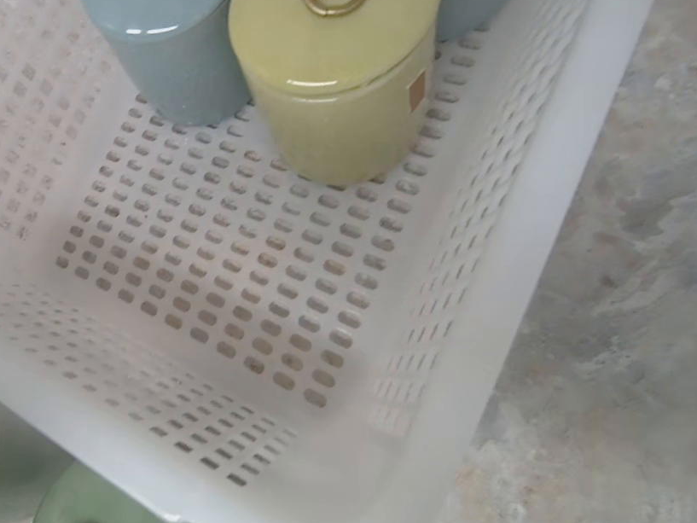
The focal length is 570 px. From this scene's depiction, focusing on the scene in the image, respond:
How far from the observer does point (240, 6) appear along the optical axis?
234mm

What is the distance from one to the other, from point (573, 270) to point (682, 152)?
6.6 centimetres

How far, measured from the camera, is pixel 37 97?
0.277 meters

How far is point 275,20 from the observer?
22.9cm

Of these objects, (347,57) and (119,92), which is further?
(119,92)

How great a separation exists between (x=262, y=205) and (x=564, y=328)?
0.476 feet

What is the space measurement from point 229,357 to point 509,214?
154 millimetres

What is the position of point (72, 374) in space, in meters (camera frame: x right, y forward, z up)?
(-0.106, 0.205, -0.042)

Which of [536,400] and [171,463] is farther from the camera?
[536,400]

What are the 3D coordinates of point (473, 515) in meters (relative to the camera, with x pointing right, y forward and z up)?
(0.046, 0.274, -0.099)

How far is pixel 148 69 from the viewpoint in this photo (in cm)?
27.0

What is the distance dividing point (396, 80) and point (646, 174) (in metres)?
0.132

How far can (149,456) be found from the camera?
0.181 m

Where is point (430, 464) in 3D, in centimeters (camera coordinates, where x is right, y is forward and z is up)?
(2.0, 17.9, -5.3)

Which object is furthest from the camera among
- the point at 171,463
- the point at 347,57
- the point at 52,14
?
the point at 52,14

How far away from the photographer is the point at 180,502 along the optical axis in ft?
0.583

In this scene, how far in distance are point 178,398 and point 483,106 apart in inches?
7.76

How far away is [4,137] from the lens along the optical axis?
0.868 ft

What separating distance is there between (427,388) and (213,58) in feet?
0.566

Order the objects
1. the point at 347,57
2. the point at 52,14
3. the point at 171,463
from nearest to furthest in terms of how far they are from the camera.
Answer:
the point at 171,463 → the point at 347,57 → the point at 52,14

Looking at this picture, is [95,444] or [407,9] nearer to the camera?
[95,444]

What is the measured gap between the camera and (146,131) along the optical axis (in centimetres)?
33.2

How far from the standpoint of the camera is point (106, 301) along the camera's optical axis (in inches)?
11.95
